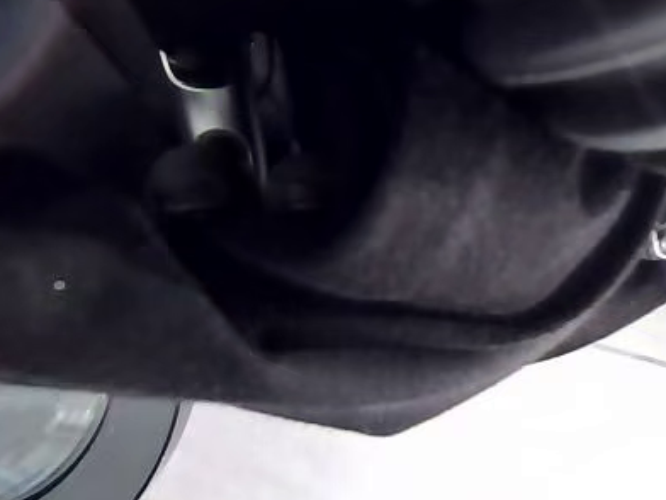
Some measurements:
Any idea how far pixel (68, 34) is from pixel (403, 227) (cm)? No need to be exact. 6 centimeters
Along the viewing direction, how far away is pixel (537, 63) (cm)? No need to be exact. 6 centimeters
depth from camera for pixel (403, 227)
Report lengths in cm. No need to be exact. 7 centimeters
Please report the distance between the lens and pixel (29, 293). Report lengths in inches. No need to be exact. 3 inches
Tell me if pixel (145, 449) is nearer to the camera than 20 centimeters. no
